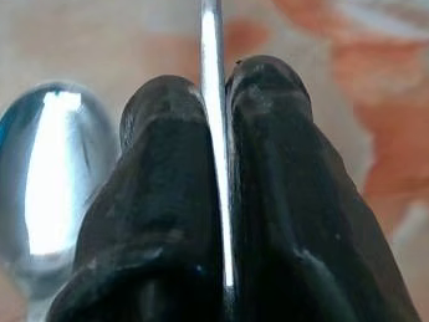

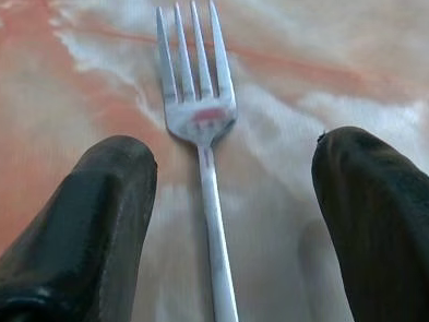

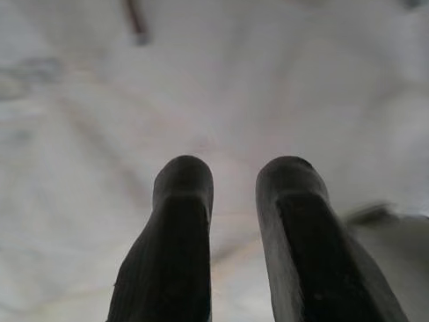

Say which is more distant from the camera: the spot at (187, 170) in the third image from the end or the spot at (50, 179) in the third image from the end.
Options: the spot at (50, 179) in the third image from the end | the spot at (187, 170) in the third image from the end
the spot at (50, 179) in the third image from the end

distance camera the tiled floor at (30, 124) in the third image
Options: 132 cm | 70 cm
70 cm

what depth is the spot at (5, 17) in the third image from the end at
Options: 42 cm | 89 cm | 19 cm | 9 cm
19 cm

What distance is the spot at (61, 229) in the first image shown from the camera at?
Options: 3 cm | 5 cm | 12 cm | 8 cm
12 cm

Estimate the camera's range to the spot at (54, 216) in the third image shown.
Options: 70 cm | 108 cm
70 cm

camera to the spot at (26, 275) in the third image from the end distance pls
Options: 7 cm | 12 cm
12 cm

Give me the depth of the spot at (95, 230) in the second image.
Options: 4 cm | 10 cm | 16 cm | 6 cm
6 cm

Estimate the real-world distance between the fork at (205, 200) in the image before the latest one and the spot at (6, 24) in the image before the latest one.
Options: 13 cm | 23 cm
13 cm

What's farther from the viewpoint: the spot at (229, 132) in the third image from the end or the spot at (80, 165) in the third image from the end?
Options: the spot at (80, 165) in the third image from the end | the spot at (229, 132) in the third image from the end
the spot at (80, 165) in the third image from the end

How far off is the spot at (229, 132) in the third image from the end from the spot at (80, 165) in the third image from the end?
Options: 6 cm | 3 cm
6 cm

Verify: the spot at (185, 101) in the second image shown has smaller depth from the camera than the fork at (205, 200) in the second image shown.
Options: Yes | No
No

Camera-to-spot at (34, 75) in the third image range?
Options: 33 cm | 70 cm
70 cm

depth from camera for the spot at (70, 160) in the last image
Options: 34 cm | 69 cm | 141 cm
69 cm

